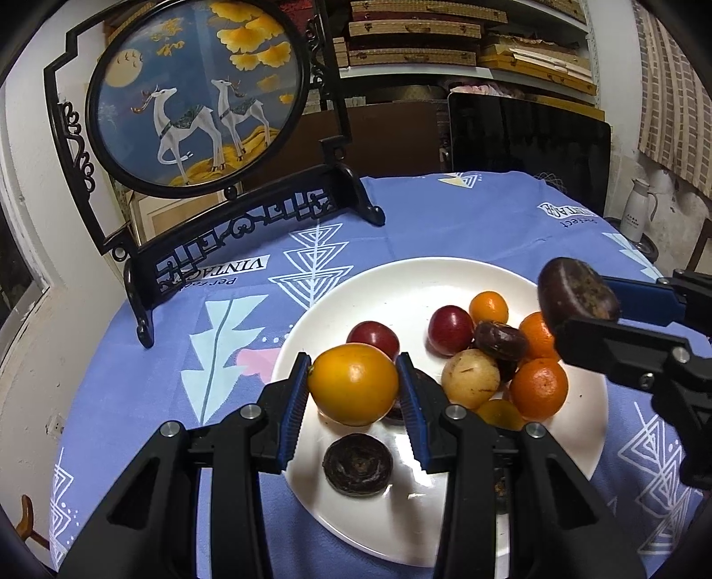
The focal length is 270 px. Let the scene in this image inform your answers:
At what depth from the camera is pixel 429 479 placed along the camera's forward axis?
0.141m

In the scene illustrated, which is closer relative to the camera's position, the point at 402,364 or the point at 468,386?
the point at 402,364

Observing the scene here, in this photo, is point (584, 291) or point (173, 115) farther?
point (173, 115)

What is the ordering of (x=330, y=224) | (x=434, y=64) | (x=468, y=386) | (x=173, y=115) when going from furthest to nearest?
(x=434, y=64) → (x=330, y=224) → (x=173, y=115) → (x=468, y=386)

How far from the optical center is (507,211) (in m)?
0.383

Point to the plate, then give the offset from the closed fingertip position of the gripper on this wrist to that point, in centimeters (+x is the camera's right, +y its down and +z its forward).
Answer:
(356, 285), offset (0.4, -4.1, 12.0)

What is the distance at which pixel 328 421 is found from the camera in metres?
0.178

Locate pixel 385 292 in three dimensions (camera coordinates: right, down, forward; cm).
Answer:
(3.1, 0.0, 25.6)

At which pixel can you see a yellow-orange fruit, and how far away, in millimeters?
[354, 383], 99 millimeters

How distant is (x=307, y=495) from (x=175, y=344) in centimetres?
24.2

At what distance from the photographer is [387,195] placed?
1.581ft

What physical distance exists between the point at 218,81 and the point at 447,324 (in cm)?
37.5

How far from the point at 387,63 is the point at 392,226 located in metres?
0.875

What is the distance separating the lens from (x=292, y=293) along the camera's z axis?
1.008 ft

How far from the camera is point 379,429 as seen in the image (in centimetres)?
17.3

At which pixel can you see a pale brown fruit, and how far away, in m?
(471,379), 0.153 m

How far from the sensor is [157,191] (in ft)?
0.862

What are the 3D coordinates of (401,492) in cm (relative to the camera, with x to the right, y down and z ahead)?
(3.1, 12.5, 13.6)

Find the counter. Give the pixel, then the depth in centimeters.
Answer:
(445, 223), 38.3 centimeters

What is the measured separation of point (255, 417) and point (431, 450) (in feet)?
0.173

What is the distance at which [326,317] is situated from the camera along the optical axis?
23.1 centimetres

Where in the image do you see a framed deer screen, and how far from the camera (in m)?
(196, 94), 0.229 m
